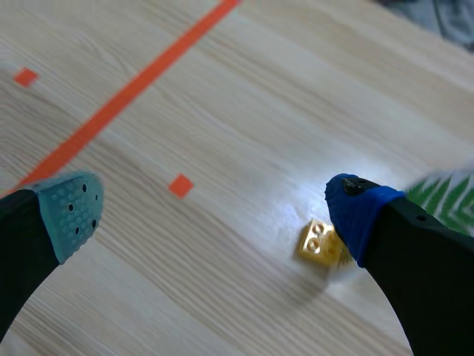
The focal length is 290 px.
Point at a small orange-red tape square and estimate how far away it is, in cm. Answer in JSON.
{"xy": [181, 185], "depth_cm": 29.0}
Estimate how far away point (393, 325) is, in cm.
26.2
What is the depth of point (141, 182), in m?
0.286
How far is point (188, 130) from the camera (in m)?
0.313
